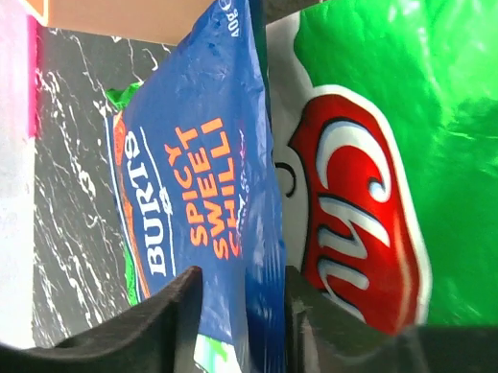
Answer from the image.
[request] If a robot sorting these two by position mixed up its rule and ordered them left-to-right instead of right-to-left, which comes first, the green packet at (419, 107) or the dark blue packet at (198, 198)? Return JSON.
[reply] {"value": "the dark blue packet"}
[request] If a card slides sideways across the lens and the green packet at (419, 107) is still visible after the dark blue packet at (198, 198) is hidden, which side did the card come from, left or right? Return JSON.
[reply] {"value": "left"}
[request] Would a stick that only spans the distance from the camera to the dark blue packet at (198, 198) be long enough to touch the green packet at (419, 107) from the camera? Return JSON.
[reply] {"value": "yes"}
